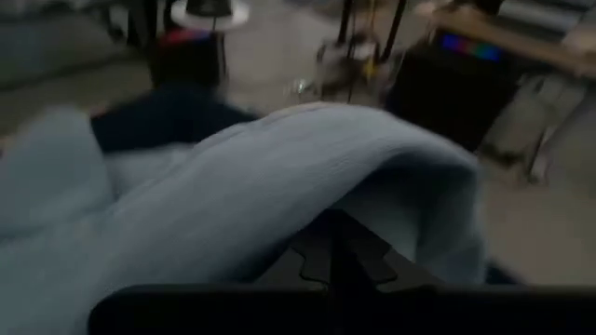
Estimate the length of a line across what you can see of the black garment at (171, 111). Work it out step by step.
Physical size ≈ 6.1 cm
Endpoints: (168, 85), (175, 141)
Size in the image = sqrt((175 - 168)^2 + (141 - 85)^2) = 56 px
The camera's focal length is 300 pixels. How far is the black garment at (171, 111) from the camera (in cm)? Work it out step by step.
Depth = focal length * physical size / size in the image = 300 * 6.1 / 56 = 32.7 cm
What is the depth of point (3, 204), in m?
0.206
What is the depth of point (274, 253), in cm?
9.0
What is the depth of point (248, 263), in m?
0.088
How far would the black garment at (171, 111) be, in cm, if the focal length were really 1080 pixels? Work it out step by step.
Depth = focal length * physical size / size in the image = 1080 * 6.1 / 56 = 117.6 cm
